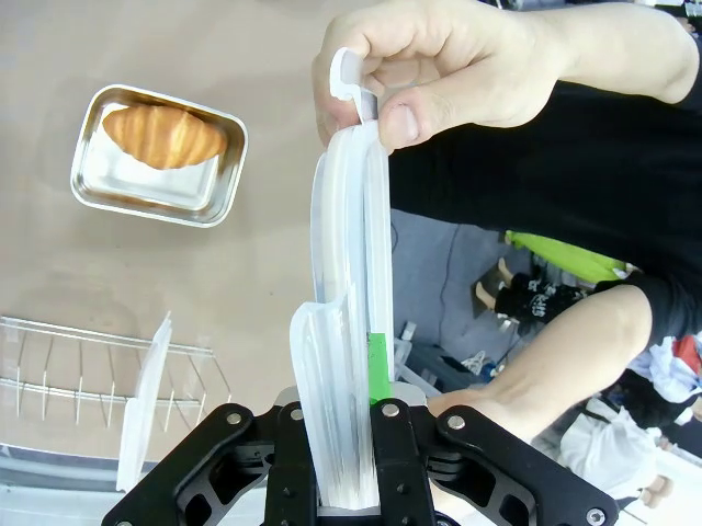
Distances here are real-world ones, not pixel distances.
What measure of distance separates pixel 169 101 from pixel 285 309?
33.5cm

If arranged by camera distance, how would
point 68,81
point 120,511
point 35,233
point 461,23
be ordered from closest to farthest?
point 120,511 < point 461,23 < point 68,81 < point 35,233

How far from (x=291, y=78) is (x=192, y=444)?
1.597 ft

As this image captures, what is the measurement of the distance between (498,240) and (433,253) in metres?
0.597

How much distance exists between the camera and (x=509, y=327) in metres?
2.889

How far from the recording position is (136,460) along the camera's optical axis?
33.8 cm

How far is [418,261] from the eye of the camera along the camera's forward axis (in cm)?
203.2

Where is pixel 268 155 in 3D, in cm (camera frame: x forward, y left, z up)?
(49.1, 10.7, 14.9)

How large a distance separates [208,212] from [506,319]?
9.037 feet

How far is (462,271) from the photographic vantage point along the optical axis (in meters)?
2.290

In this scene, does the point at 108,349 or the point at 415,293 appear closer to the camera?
the point at 108,349

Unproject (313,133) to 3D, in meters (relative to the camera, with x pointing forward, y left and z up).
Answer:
(0.519, 0.052, 0.187)

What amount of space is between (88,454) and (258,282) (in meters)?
0.370

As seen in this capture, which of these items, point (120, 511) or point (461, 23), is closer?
point (120, 511)

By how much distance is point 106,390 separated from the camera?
44.9cm

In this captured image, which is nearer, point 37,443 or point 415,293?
point 37,443

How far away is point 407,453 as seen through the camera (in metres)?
0.087

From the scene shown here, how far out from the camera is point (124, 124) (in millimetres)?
350

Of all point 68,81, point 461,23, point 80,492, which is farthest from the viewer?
point 80,492

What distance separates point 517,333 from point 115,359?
3.072 metres

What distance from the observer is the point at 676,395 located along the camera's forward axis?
1.498 m

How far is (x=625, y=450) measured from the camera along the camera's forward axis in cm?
216.7

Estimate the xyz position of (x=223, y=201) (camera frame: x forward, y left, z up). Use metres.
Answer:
(0.429, 0.144, 0.079)
